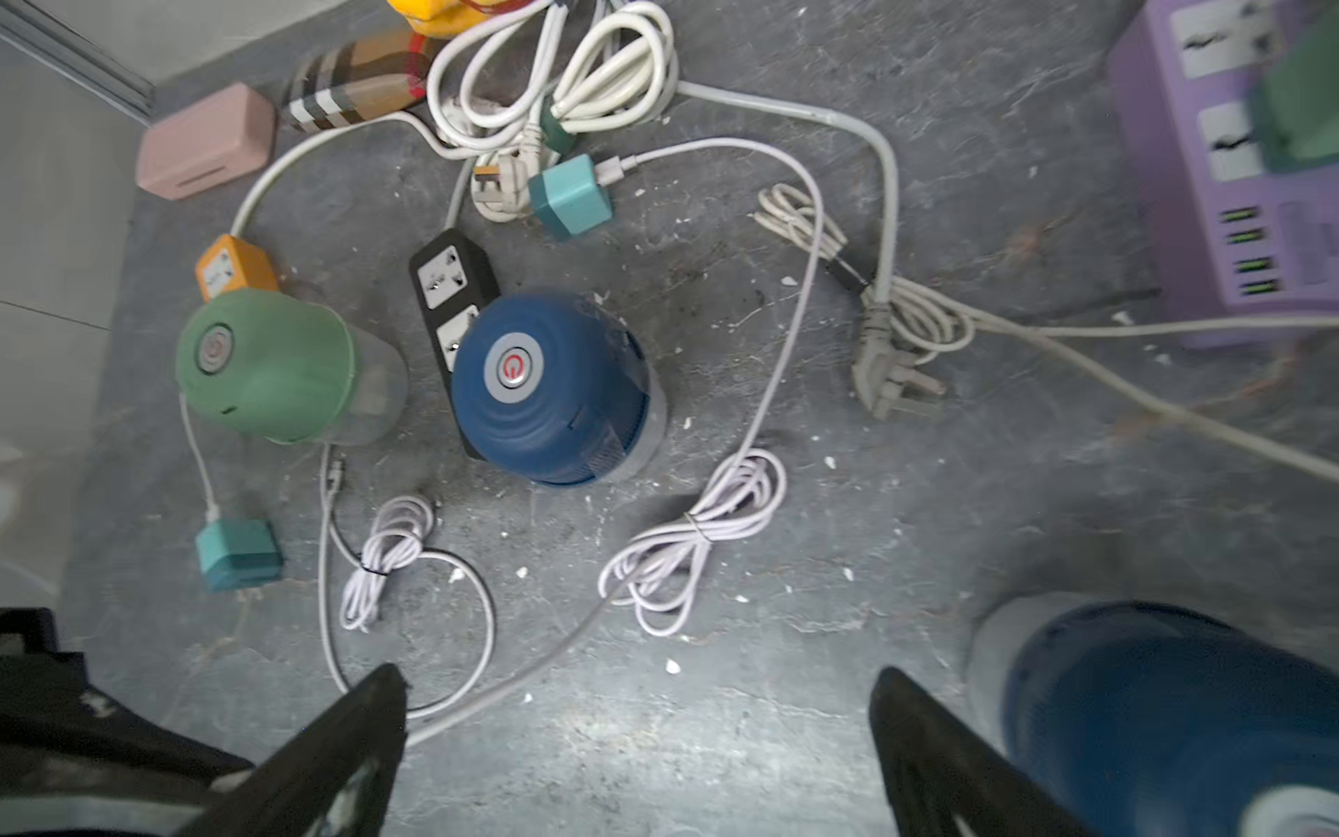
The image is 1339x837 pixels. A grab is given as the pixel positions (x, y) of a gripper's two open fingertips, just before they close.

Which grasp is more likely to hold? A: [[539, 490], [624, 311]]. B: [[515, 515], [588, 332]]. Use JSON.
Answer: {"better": "A", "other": "finger_hits_object"}

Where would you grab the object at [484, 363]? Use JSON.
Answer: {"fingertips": [[525, 481], [593, 299]]}

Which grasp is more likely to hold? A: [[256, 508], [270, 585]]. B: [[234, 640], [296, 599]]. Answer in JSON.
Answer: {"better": "A", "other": "misses"}

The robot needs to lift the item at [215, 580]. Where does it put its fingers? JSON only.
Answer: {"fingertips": [[252, 502], [269, 596]]}

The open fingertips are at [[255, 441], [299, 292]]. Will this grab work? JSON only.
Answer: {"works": true}

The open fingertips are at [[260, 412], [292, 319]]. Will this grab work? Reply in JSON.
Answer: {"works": false, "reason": "too_narrow"}

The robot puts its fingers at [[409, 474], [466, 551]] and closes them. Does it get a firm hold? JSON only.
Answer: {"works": false, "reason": "slips"}

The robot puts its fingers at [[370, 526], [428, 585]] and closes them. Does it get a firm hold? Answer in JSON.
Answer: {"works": true}

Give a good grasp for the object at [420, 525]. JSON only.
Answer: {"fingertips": [[354, 555], [409, 607]]}

